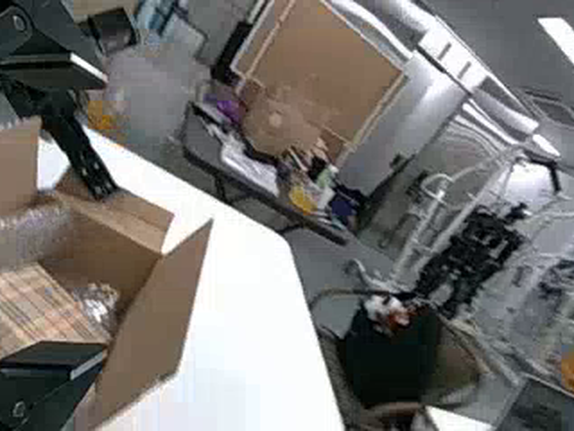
Input: between the spot at (x=201, y=151) and the spot at (x=530, y=115) which is further from camera
Output: the spot at (x=530, y=115)
Input: Which sits further from the lens, the spot at (x=506, y=383) or the spot at (x=463, y=114)?
Output: the spot at (x=463, y=114)
Input: Tell me how far into the scene the spot at (x=508, y=250) sits, measured from the camera. [m]
Output: 2.93 metres
Input: Tell me the distance between the camera and the spot at (x=357, y=114). [m]
Output: 3.73 metres
Input: Say whether the spot at (x=504, y=52) is located less than 2 metres from the camera that shot this.
Output: no
Input: Can you measure the spot at (x=504, y=52) to the spot at (x=463, y=114)? [m]
Output: 0.76 metres
